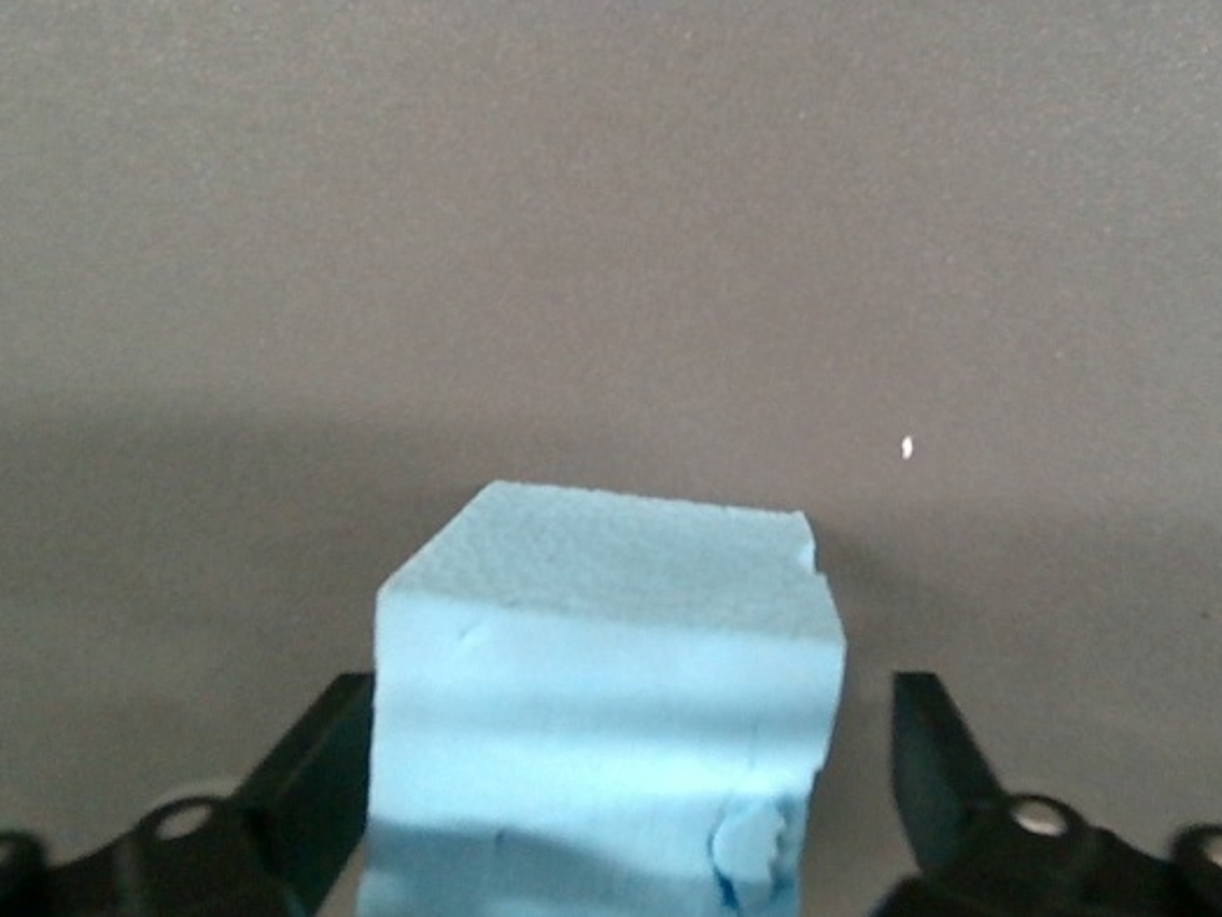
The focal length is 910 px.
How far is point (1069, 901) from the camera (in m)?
0.092
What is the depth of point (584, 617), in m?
0.106
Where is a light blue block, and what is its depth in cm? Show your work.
Pixel: (609, 689)
Opposite edges: (376, 709), (828, 738)
Apparent size = √((828 - 376)² + (738 - 709)²) = 453 px
Physical size ≈ 5.4 cm
Depth = focal length × physical size / apparent size = 910 × 5.4 / 453 = 10.8 cm
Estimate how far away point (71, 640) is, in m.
0.165
